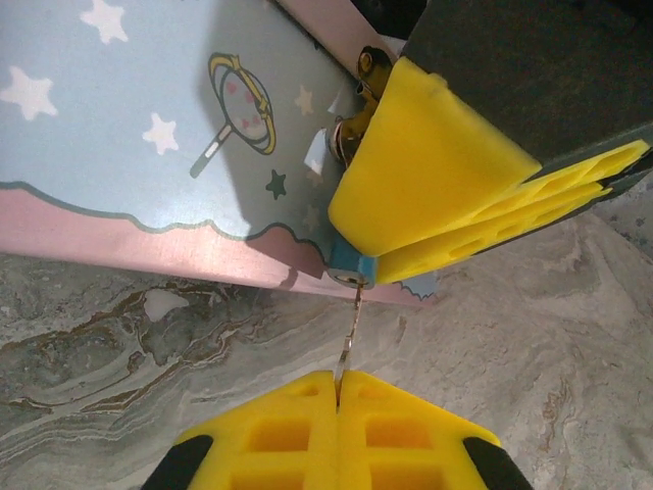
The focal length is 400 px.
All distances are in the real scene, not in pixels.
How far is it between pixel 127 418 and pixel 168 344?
3.8 cm

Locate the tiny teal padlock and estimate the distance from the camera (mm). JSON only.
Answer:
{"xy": [354, 267], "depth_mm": 92}

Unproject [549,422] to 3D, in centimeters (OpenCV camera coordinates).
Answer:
(14.7, 11.9, 26.7)

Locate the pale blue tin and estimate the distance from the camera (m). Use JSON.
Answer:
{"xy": [134, 153], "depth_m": 0.067}

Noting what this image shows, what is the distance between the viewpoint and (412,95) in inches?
3.09

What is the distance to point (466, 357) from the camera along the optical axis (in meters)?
0.275

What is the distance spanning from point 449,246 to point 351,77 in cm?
5.3

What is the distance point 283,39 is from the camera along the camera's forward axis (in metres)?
0.089

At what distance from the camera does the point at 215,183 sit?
8.0 centimetres

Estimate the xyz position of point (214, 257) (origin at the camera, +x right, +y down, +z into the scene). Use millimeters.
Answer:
(-24, 2, 81)

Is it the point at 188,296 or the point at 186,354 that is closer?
the point at 186,354

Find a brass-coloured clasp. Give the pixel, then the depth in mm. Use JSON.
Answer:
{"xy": [367, 66], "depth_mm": 109}

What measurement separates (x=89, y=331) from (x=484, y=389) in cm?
23.3

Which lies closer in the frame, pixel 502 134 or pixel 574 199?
pixel 502 134

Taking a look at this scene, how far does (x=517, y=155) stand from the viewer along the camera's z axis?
0.233ft

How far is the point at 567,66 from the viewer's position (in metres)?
0.073

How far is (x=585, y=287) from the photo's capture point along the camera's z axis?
0.416 meters

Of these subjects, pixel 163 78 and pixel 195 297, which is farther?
pixel 195 297

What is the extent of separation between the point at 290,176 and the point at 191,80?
0.030 m

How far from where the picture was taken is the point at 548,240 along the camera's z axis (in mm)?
456

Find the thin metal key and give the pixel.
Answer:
(353, 325)
